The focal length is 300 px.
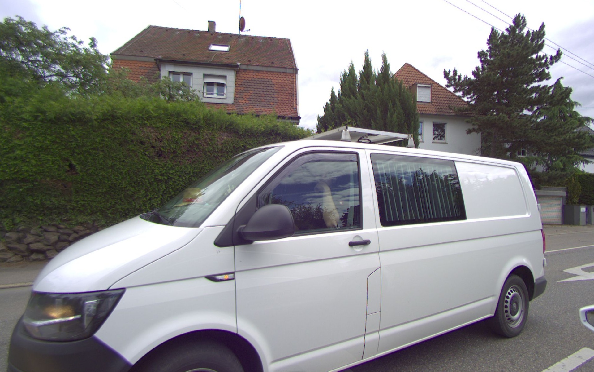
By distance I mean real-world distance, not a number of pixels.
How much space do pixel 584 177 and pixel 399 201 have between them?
29165 millimetres

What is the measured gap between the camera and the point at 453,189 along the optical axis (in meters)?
3.06

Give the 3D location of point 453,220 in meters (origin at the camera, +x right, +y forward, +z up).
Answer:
(1.46, 2.88, -0.30)

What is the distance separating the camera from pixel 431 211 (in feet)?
9.24

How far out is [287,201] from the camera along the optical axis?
3.33m

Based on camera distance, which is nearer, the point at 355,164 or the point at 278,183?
the point at 278,183

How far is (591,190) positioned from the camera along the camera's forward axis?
22.6 m

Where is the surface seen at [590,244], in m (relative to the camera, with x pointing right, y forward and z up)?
(9.66, 10.10, -1.79)

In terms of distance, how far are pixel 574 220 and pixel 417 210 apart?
26258 millimetres

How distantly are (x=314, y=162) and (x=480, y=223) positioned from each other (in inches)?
75.2

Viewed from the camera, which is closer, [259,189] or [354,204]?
[259,189]

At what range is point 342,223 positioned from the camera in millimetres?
2332

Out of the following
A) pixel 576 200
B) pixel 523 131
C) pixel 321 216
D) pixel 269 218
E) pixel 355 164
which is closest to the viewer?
pixel 321 216

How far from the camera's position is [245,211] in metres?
1.75

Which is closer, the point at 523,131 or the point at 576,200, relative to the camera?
the point at 523,131

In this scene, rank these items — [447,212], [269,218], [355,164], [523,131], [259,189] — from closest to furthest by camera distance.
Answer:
[259,189], [355,164], [447,212], [269,218], [523,131]

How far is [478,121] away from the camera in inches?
766

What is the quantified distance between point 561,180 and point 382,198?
27.7m

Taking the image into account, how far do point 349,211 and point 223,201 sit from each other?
999 millimetres

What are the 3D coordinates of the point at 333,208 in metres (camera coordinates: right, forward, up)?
(0.28, 2.43, -0.15)

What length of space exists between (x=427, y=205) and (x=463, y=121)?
2431cm

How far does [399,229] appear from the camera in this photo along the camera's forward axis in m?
2.45

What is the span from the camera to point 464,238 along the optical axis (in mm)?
2903
